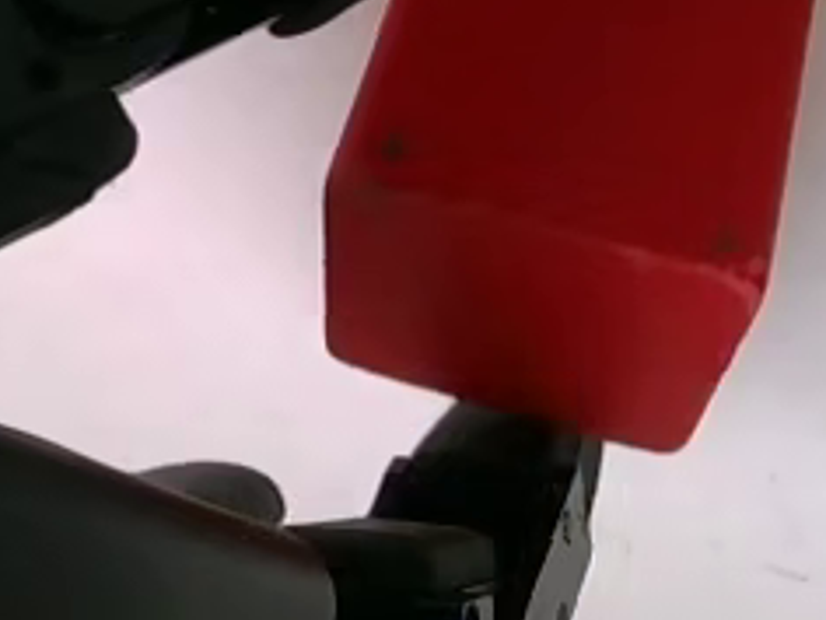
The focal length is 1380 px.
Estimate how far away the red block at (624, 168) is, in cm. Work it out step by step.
Physical size: about 4.6 cm
Edge pixels: (352, 110), (780, 202)
Size in the image = sqrt((780 - 352)^2 + (202 - 110)^2) = 438 px
Distance = focal length * physical size / size in the image = 1380 * 4.6 / 438 = 14.5 cm
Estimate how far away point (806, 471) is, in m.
0.266
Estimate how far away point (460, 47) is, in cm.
15.5
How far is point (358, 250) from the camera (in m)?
0.156
